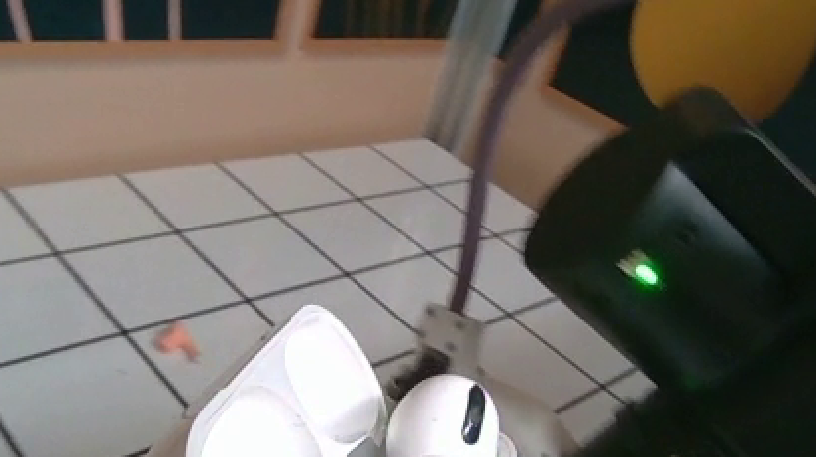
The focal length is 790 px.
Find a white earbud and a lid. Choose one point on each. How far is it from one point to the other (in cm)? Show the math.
White earbud: pixel (442, 430), depth ≈ 10.1 cm
Lid: pixel (270, 444), depth ≈ 8.7 cm
Offset across the image ≈ 2.0 cm
Depth offset = 10.1 - 8.7 = 1.4 cm
Straight-line distance = √(offset across the image² + depth offset²) = √(2.0² + 1.4²) = 2.4 cm
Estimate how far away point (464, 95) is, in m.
0.928
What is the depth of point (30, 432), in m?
0.431
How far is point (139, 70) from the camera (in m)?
0.651
